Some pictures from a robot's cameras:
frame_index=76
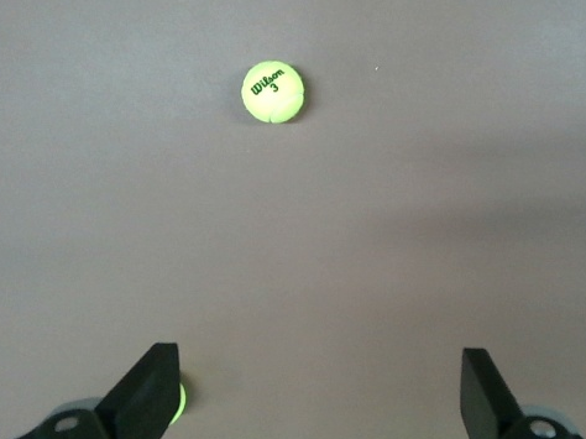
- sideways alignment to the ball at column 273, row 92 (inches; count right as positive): -2.9
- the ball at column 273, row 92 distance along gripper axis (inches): 14.2
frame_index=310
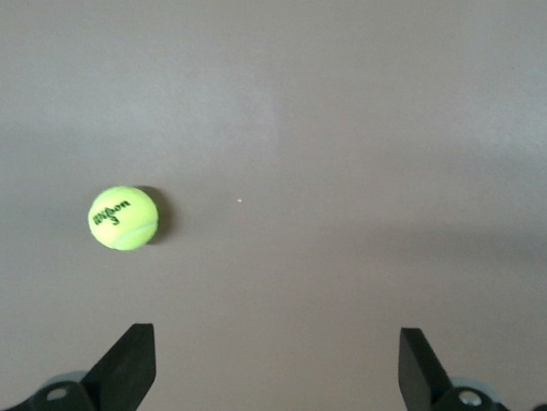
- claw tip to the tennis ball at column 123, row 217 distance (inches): 12.3
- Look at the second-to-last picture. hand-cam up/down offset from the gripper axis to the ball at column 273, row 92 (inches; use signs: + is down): -5.5
